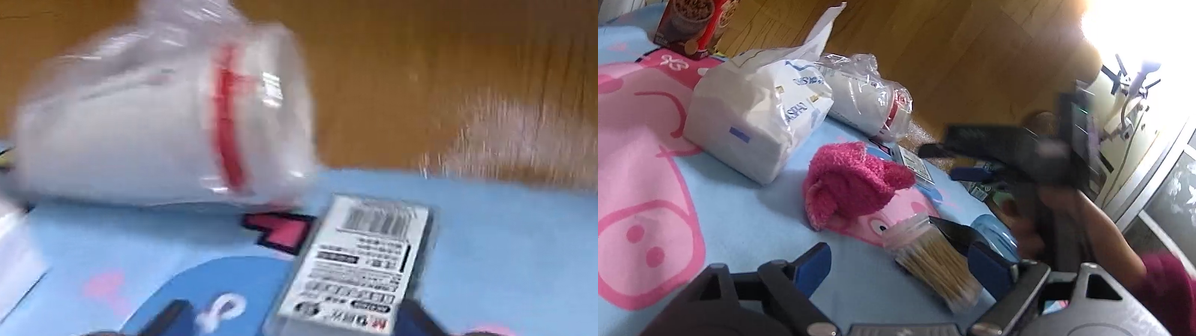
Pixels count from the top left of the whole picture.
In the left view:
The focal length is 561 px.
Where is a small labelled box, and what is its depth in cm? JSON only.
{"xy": [355, 279], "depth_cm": 23.4}
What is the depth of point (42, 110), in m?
0.290
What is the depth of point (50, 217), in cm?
29.9
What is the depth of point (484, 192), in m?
0.280
